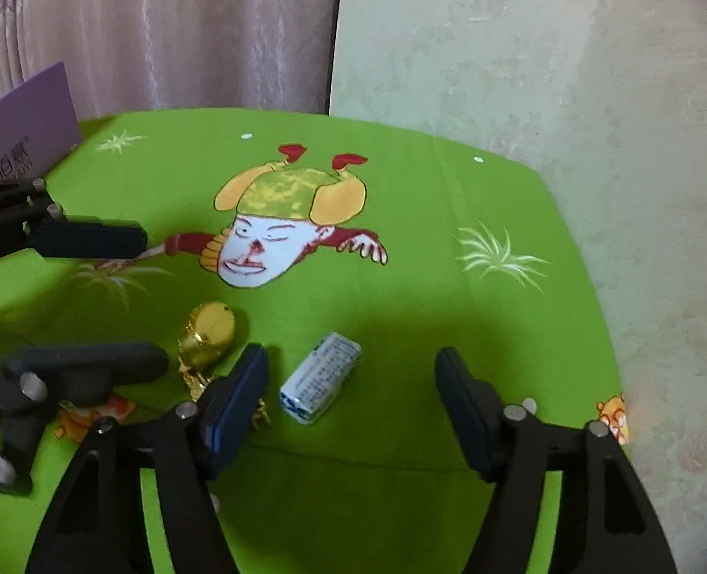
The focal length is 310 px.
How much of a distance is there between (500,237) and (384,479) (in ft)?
0.561

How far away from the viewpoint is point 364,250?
175mm

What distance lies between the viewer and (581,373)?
0.145 metres

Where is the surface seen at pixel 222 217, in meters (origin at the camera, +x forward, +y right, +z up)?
(0.176, -0.081, 0.043)

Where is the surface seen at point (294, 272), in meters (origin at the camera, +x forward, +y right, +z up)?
(0.161, -0.031, 0.007)

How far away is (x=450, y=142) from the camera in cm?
26.8

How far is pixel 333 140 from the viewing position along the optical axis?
9.49 inches

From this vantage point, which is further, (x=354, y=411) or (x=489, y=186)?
(x=489, y=186)

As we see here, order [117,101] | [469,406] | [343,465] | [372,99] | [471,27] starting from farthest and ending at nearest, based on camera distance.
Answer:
[117,101] → [372,99] → [471,27] → [343,465] → [469,406]

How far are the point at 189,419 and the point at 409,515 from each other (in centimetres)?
9.4

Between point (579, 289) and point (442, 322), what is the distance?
4.92 inches

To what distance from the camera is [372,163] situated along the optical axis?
0.227 meters

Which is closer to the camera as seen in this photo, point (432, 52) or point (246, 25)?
point (432, 52)

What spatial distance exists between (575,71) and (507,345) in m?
0.280

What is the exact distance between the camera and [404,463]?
0.114m

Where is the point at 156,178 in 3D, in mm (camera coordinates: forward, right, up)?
(190, -151, 81)

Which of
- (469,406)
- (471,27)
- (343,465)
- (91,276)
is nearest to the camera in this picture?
(469,406)

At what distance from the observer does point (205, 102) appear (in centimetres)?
45.6

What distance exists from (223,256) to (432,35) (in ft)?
0.854

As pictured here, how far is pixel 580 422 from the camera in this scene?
0.416ft

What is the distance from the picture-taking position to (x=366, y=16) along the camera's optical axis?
0.654 feet

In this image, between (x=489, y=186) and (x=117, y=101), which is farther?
(x=117, y=101)

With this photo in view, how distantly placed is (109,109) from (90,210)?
592mm
